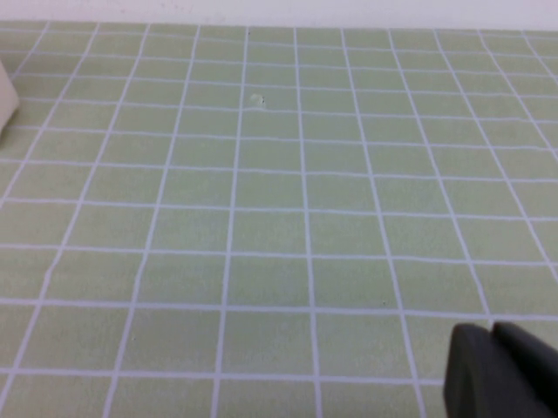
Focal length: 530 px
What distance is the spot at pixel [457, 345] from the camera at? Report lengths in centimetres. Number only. 10.9
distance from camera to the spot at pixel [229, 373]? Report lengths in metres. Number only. 0.271
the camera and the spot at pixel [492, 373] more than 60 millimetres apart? Yes
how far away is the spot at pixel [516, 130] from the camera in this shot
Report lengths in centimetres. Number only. 45.3
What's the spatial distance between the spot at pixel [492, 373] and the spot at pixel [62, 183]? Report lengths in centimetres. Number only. 33.2
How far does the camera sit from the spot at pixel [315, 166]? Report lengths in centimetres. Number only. 39.8
